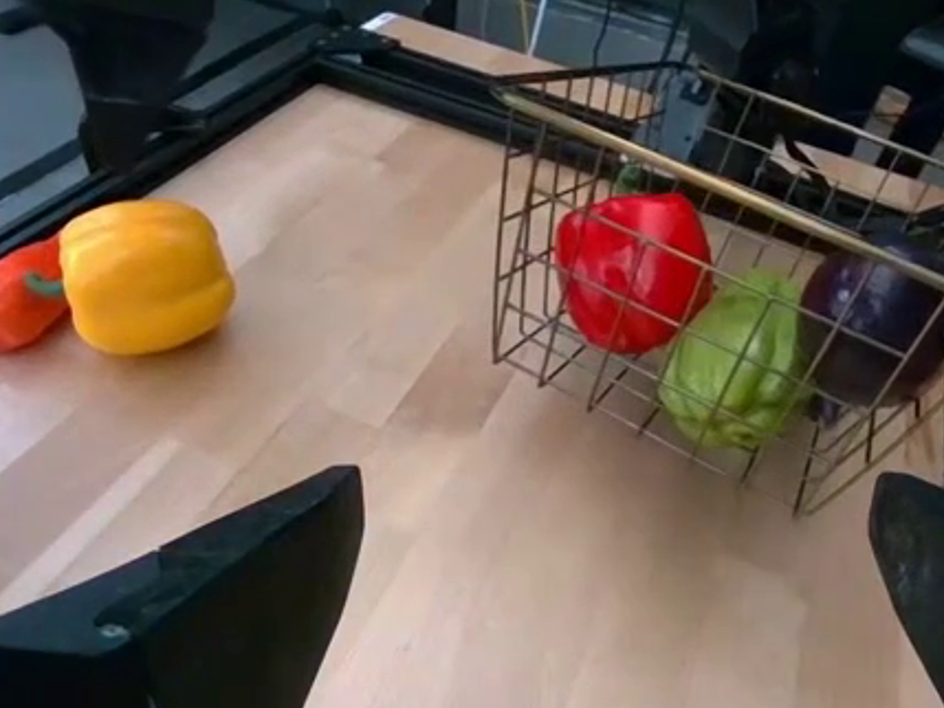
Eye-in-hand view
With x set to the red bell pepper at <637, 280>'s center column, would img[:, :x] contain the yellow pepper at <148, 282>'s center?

yes

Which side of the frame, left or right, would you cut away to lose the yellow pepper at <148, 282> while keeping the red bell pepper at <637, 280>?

left

